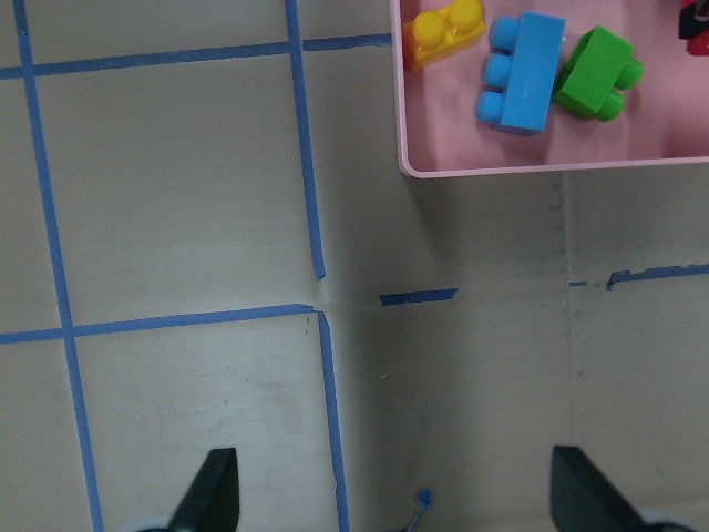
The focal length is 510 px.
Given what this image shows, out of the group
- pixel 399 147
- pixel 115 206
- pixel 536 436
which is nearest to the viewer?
pixel 399 147

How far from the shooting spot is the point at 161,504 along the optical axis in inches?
19.86

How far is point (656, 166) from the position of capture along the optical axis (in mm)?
487

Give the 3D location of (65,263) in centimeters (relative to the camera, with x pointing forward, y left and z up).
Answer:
(47.8, 27.1, 0.5)

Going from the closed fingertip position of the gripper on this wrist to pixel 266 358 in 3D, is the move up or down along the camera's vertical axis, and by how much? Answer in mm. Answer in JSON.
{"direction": "down", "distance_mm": 29}

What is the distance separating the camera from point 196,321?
0.49m

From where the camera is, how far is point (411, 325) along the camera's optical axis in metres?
0.49

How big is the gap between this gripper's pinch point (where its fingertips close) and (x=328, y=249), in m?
0.34

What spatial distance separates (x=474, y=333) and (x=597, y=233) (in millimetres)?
151

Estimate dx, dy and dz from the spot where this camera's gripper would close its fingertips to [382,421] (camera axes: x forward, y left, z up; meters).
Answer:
(0.343, -0.012, -0.093)

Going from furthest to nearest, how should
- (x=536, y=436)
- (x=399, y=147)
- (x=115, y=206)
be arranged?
(x=536, y=436), (x=115, y=206), (x=399, y=147)

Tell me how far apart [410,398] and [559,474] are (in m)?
0.37

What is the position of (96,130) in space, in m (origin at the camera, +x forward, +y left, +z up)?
(0.467, 0.237, 0.125)

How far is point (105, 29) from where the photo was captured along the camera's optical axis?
1.502ft

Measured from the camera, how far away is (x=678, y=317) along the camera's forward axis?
503mm

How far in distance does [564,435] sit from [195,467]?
36.5cm

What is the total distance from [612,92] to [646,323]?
0.22 metres

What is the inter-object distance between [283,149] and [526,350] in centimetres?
30.3

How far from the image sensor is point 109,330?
1.594 ft

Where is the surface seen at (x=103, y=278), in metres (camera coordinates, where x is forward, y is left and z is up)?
(0.481, 0.237, -0.010)

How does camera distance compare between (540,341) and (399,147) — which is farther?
(540,341)

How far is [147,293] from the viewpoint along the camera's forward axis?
483 mm

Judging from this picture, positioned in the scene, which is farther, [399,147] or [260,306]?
[260,306]

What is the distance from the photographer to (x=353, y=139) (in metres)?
0.47

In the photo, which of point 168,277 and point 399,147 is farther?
point 168,277

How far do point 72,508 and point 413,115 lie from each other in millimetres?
502

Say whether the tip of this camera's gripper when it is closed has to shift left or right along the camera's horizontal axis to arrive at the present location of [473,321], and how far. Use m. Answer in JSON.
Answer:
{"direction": "right", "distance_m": 0.100}
